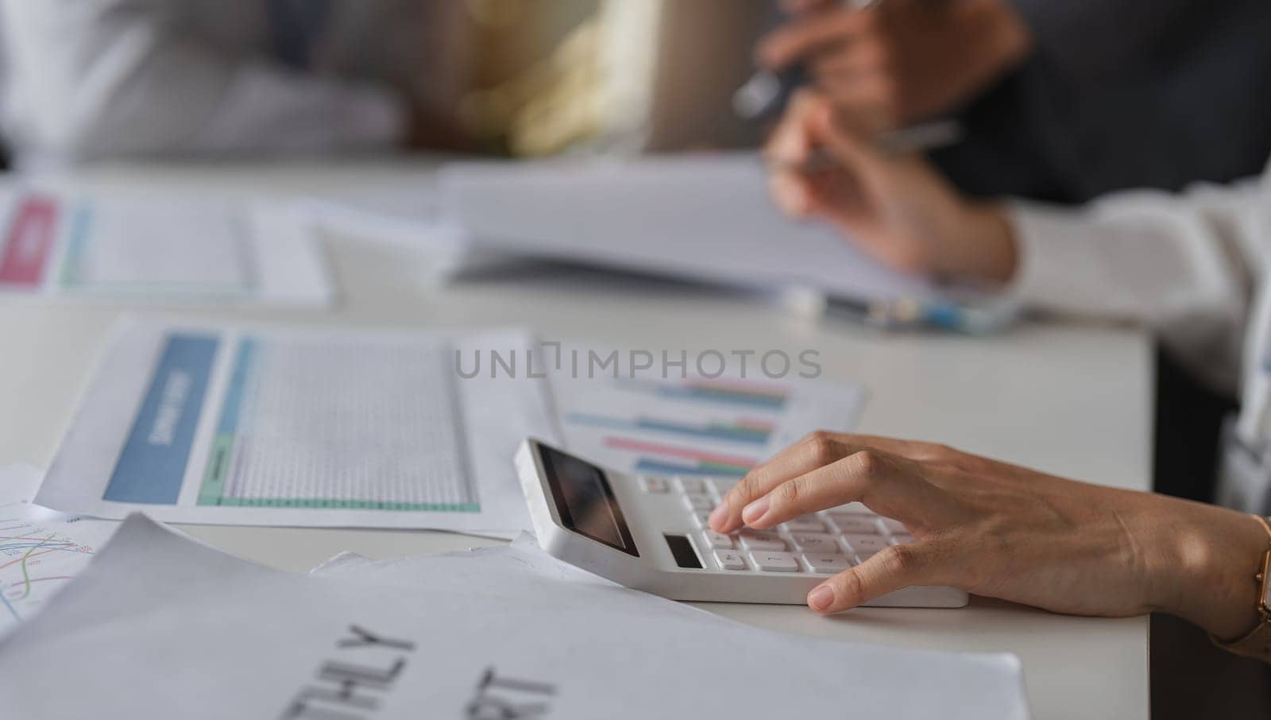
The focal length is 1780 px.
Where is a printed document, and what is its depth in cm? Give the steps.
Position in the image: (300, 429)
Edges: (67, 433), (552, 433)
Size in the image = 552 − 67 = 485 px
Physical size ≈ 25.2 cm
Distance from the camera = focal length × physical size / size in the image = 1780 × 25.2 / 485 = 92.5 cm
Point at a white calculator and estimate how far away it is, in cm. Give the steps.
Position in the image: (684, 538)
Edges: (527, 500), (966, 595)
Size in the image = √((966 − 527)² + (595 − 500)²) = 449 px
Physical size ≈ 20.6 cm
Distance from the camera = focal length × physical size / size in the image = 1780 × 20.6 / 449 = 81.7 cm
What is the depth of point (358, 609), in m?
0.737
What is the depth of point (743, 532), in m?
0.830
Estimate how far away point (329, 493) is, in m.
0.869
